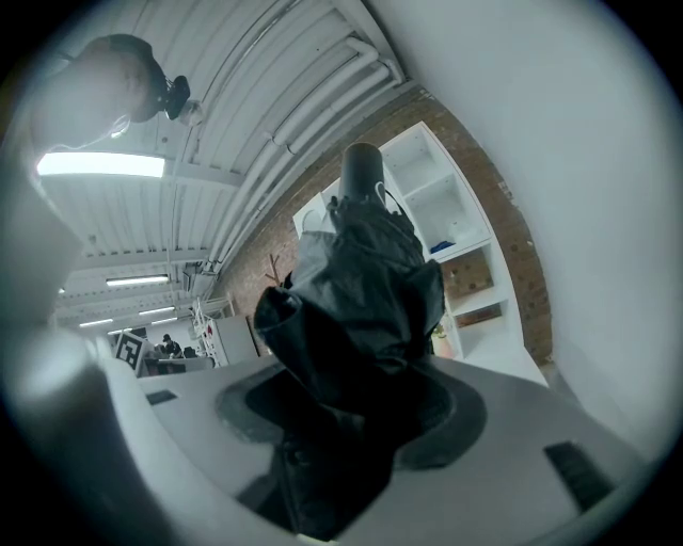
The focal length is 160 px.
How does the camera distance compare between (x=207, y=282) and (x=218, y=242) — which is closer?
(x=218, y=242)

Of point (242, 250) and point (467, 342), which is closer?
point (467, 342)

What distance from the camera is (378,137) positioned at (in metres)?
1.01

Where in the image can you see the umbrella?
[364,283]

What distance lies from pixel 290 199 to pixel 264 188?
304 mm

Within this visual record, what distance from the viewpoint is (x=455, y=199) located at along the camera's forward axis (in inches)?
29.30

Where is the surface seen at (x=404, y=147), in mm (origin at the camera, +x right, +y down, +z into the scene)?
(323, -696, 718)

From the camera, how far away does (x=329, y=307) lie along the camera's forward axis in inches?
3.17

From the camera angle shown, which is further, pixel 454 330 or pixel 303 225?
pixel 303 225

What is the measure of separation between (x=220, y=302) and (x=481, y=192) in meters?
3.98

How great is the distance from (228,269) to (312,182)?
2.60m

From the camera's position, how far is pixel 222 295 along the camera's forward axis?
3264mm

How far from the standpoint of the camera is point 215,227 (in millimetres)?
2191

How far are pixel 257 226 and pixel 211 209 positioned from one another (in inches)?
29.45

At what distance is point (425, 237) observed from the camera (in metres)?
0.86

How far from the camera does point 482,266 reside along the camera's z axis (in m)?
0.76

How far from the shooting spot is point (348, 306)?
8.0 centimetres

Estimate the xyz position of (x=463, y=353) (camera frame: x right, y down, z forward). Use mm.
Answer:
(584, 390, 650)
